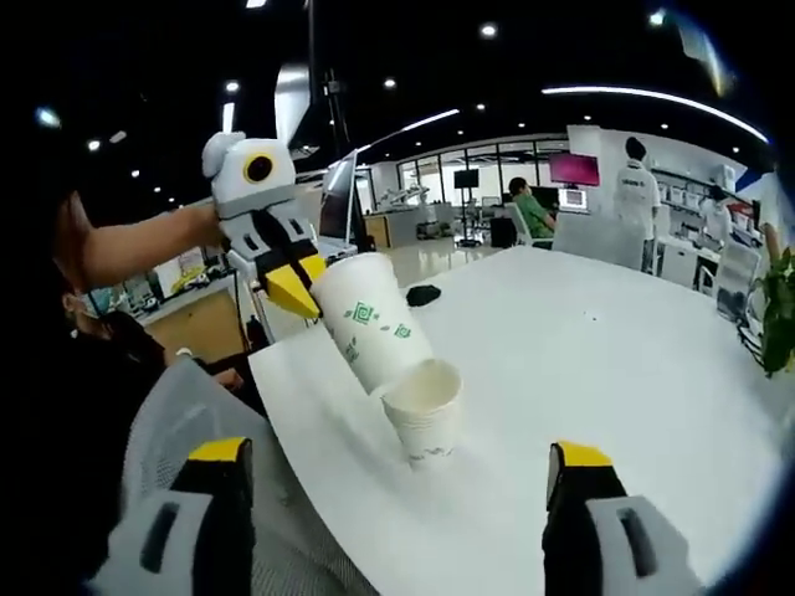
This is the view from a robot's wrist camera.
> In a depth map coloured red for near and blue for far, would the black mouse be bluer than the paper cup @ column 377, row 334?
Yes
> With two side-by-side cameras at this spot, which would have the bigger pixel offset between views: the black mouse or the paper cup?
The paper cup
